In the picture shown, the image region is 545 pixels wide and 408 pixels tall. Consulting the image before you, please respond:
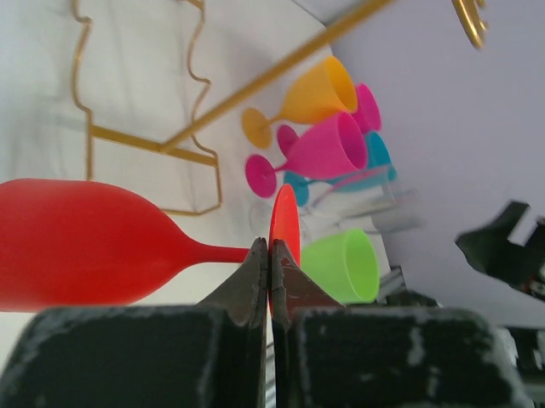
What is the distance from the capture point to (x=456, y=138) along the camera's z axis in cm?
79.1

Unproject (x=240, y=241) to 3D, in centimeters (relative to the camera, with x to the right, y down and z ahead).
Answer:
(-4.9, 5.3, 46.8)

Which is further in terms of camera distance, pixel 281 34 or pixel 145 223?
pixel 281 34

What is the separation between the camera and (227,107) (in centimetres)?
28.1

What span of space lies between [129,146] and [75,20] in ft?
0.481

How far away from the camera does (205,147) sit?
460 millimetres

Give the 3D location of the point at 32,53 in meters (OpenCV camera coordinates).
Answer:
(-0.233, -0.145, 0.315)

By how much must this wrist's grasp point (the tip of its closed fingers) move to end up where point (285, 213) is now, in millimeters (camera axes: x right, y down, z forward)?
(8, -14, 20)

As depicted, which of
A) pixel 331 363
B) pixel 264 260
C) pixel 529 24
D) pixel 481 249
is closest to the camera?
pixel 331 363

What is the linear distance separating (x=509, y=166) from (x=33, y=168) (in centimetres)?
85.5

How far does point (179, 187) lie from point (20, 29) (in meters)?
0.214

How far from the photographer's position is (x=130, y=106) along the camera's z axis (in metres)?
0.384

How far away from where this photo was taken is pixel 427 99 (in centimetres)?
82.7

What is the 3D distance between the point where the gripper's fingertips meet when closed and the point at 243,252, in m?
0.013

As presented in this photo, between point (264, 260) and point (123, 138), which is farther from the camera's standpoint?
point (123, 138)

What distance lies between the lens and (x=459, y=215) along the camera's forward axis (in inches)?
31.26

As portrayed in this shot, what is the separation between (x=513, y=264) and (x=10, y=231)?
1.421 feet

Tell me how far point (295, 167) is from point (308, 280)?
15.25 inches

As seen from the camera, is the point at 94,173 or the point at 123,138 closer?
the point at 94,173

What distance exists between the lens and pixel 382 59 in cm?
89.4

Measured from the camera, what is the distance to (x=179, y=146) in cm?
42.1

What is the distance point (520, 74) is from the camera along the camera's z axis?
70.8 cm

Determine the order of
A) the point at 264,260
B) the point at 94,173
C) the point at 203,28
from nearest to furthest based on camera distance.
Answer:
the point at 264,260, the point at 94,173, the point at 203,28

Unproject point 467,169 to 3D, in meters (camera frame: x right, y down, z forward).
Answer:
(0.455, -0.083, 0.779)

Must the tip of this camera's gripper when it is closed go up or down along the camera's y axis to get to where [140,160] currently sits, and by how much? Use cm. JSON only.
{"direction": "up", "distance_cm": 6.9}

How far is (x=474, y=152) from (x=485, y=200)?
0.114 meters

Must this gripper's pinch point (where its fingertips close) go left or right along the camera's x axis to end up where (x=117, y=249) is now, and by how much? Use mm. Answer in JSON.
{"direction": "left", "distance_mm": 75}
